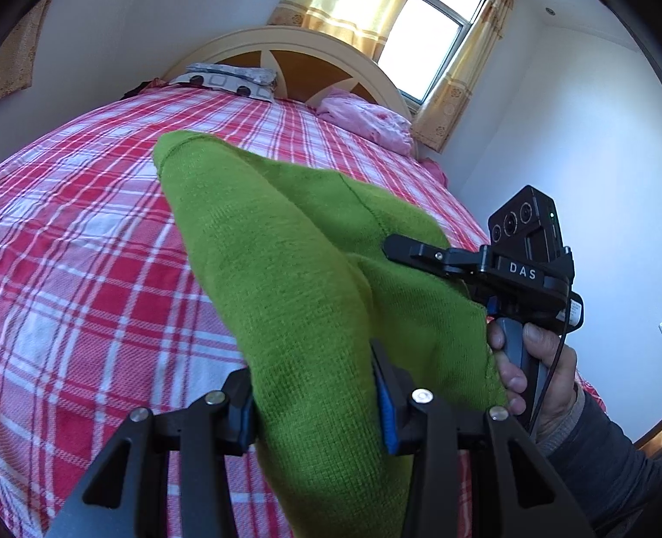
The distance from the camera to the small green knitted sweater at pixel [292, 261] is 9.9 centimetres.
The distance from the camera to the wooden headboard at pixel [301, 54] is 125.6 centimetres.
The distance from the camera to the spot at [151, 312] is 17.8 centimetres.
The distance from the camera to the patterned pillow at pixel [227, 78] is 106.2 centimetres.
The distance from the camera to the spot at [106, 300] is 16.1 centimetres.
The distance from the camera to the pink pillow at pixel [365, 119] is 126.8 centimetres.
